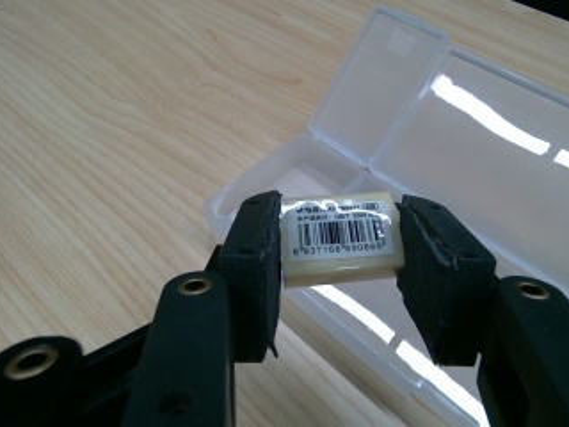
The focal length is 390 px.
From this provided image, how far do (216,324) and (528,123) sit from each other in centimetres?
17.0

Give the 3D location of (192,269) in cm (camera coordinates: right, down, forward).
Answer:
(-4.2, 2.6, 18.3)

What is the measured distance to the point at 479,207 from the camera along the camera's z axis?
0.599 ft

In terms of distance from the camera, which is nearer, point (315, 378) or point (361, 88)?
point (315, 378)

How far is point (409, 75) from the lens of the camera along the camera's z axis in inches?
7.38

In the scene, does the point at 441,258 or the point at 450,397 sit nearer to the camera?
the point at 441,258

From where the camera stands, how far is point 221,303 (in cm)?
6.7

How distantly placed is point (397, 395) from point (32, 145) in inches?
9.23

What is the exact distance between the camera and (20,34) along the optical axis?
301 millimetres

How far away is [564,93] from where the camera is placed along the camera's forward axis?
0.870 ft

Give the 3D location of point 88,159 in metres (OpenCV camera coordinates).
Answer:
(-0.111, -0.031, 0.225)

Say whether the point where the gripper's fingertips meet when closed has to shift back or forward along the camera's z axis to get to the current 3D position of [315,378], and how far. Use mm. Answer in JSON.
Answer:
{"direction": "forward", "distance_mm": 42}

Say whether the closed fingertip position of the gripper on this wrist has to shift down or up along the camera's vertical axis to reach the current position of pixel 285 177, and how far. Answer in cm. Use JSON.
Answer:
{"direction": "up", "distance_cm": 2.7}

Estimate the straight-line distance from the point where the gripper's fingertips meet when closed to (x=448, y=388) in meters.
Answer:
0.089

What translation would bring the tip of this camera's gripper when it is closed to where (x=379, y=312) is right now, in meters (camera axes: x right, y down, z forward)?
(0.026, 0.037, 0.058)

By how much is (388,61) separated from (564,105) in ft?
0.268

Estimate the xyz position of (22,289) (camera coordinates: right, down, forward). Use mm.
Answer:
(-116, 33, 177)

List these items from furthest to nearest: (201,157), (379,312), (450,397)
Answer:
1. (201,157)
2. (379,312)
3. (450,397)

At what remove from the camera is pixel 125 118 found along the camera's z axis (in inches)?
9.68

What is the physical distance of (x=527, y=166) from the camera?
0.168m

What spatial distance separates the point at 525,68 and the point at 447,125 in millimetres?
159

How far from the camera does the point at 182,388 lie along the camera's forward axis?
0.051 metres

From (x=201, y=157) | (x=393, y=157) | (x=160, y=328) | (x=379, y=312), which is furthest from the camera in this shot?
(x=201, y=157)

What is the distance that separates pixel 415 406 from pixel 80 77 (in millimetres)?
282

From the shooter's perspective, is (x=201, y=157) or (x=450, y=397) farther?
(x=201, y=157)

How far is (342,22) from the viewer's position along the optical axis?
0.319m
